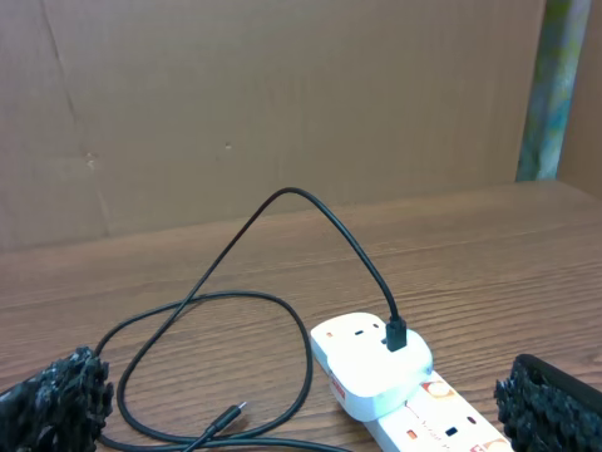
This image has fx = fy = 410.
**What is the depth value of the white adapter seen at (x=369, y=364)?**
26.9 cm

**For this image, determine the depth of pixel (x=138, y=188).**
59.6 cm

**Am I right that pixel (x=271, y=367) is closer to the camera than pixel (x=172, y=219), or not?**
yep

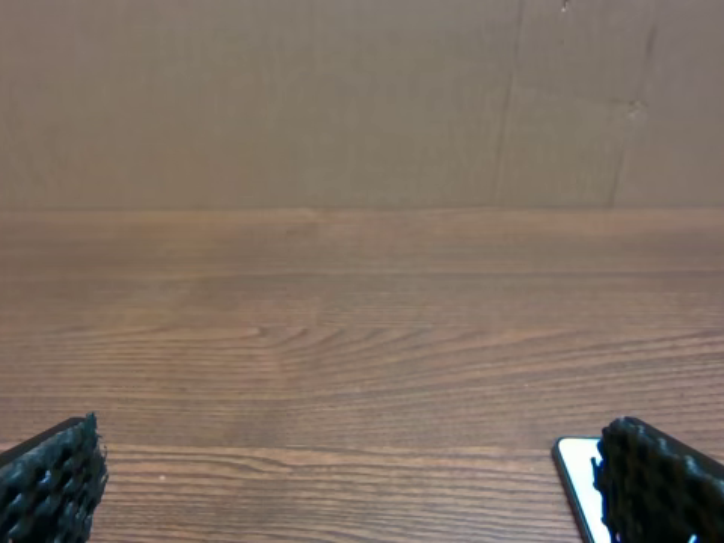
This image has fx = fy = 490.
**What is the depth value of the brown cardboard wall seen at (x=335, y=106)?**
56.2 cm

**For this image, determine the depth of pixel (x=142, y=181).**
60.1 cm

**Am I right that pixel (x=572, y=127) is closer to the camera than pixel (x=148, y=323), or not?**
nope

